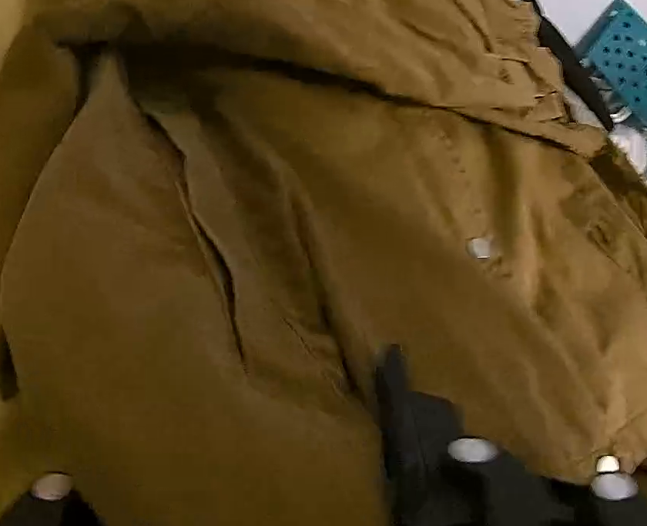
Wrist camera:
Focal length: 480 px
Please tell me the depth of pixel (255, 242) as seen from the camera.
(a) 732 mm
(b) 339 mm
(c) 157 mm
c
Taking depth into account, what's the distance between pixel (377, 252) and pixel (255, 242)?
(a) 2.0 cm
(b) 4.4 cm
b
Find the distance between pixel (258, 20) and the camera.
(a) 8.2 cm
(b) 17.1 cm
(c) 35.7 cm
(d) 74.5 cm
b
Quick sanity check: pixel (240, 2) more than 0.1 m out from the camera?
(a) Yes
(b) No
a
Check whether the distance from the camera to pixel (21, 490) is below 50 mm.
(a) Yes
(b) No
b
